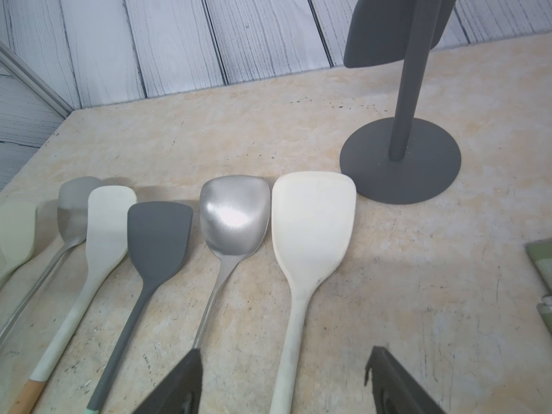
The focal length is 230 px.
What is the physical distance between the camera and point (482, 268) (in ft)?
0.639

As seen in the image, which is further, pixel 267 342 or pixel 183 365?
pixel 267 342

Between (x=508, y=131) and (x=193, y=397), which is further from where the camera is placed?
(x=508, y=131)

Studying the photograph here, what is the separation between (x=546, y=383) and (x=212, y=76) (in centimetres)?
63.3

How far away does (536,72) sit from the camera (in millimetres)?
295

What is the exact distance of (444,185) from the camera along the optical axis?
0.798 ft

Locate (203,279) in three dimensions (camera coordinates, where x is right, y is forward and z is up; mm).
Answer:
(-83, 271, -80)

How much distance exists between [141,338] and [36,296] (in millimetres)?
198

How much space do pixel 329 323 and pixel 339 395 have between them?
0.052 m

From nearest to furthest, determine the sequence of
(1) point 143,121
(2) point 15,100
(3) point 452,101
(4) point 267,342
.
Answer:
(4) point 267,342 < (3) point 452,101 < (1) point 143,121 < (2) point 15,100

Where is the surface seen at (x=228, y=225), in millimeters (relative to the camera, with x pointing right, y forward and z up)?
(-54, 271, -22)

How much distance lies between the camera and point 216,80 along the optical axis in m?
0.533

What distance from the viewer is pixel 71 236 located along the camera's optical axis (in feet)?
1.220

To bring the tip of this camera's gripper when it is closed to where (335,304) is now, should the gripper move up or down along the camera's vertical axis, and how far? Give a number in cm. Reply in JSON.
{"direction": "down", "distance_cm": 3.2}

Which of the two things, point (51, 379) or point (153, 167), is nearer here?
point (51, 379)

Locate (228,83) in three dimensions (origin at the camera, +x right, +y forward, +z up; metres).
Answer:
(-0.102, 0.533, 0.251)

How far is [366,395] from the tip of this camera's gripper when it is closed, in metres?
0.134

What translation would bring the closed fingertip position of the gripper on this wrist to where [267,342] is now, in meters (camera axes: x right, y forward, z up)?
(-0.014, 0.123, -0.065)

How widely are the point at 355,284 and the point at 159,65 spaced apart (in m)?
0.579

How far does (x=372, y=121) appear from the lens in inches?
13.05

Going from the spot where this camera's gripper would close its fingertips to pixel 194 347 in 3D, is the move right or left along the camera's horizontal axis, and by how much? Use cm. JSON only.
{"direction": "left", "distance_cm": 8.3}

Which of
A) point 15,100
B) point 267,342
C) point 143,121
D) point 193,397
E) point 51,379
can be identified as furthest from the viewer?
point 15,100

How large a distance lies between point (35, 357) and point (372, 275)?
0.397m

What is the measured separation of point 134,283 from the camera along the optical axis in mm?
297

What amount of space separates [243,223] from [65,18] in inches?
22.63

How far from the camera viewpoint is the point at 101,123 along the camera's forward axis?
56.4 centimetres

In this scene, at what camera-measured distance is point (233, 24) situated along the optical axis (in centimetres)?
45.0
